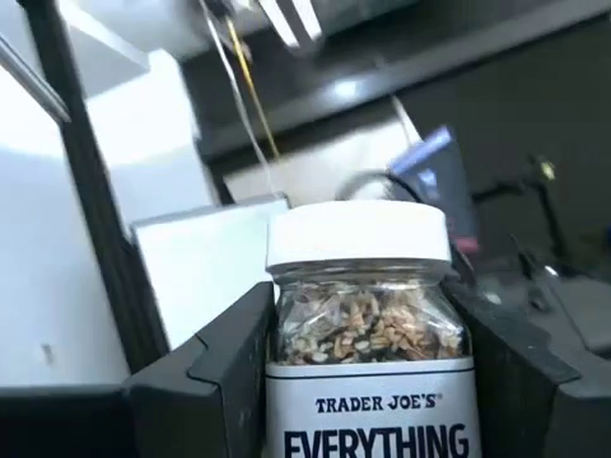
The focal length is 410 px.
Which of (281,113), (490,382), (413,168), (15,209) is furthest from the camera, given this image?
(281,113)

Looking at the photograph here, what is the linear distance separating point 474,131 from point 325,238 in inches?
118.08

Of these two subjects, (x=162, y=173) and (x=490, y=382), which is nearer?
(x=490, y=382)

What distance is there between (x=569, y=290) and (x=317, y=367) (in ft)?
4.070

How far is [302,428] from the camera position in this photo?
75mm

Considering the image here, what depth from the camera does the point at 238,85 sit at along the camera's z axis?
10.873 ft

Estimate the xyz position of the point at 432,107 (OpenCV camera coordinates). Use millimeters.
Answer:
(890, -852, 2849)

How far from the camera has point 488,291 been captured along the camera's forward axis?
126.9 centimetres

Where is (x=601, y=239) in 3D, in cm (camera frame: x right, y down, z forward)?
(190.3, 7.0, 254.7)

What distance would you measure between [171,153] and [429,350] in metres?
3.507

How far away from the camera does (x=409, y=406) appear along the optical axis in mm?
73

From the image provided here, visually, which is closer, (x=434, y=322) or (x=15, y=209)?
(x=434, y=322)

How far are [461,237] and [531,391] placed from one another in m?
1.144

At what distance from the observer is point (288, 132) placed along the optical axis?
3231 mm

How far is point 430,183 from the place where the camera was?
118.8 centimetres

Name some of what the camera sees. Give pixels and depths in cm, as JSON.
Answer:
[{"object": "bottle", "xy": [372, 350], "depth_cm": 7.6}]

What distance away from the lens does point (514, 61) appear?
106.87 inches

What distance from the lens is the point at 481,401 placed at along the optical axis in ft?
0.257
